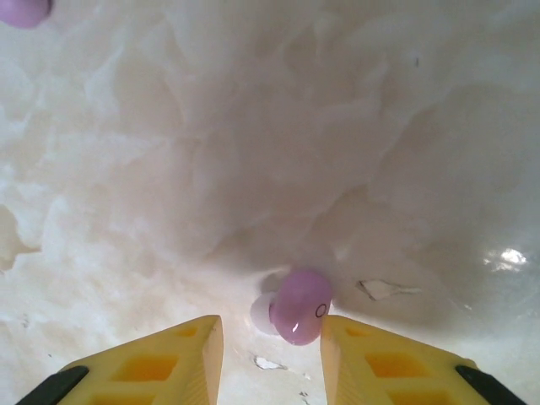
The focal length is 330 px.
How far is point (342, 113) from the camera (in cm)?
8.2
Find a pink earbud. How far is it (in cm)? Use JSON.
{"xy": [21, 14], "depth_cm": 9.3}
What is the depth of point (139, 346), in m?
0.072
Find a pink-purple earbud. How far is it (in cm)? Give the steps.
Pixel: (295, 310)
Edge pixels: (280, 334), (308, 269)
Size in pixels = √((308 - 280)² + (334 - 269)²) = 71 px
Actual size ≈ 2.2 cm
Distance from the camera = focal length × actual size / size in pixels = 330 × 2.2 / 71 = 10.2 cm
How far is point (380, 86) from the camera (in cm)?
7.7
